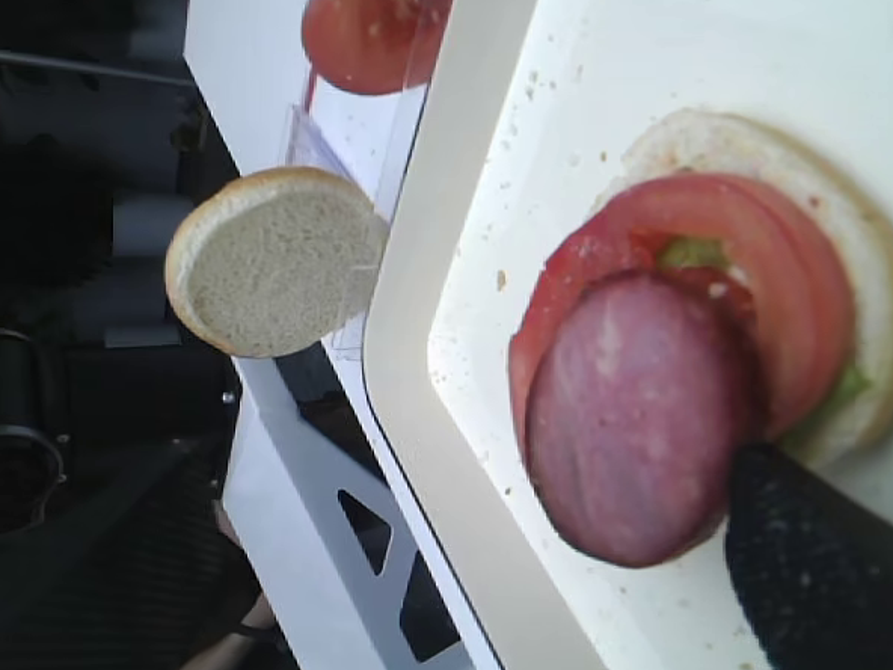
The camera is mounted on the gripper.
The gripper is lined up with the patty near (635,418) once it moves 29 mm right and 6 mm up.
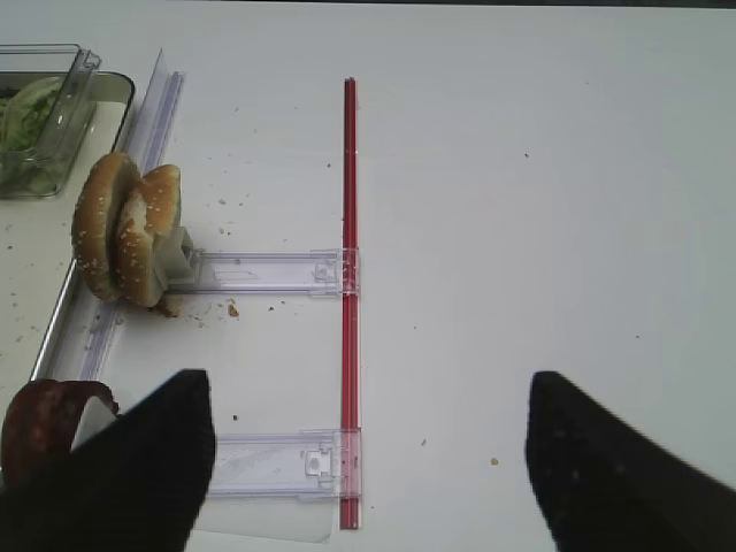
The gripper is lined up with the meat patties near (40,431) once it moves 158 mm left and 104 mm down.
